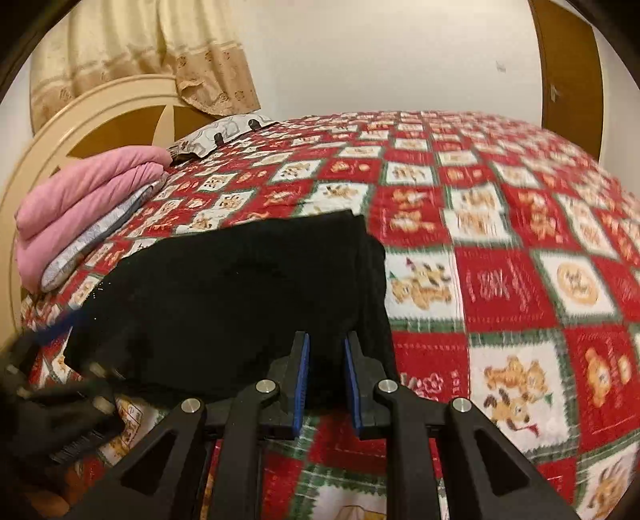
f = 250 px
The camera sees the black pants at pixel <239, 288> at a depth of 152 millimetres.
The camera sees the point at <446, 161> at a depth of 377 millimetres.
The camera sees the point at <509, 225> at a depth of 212 millimetres.
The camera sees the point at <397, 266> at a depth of 200 millimetres.
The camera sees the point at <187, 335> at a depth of 137 millimetres.
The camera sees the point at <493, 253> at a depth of 191 millimetres.
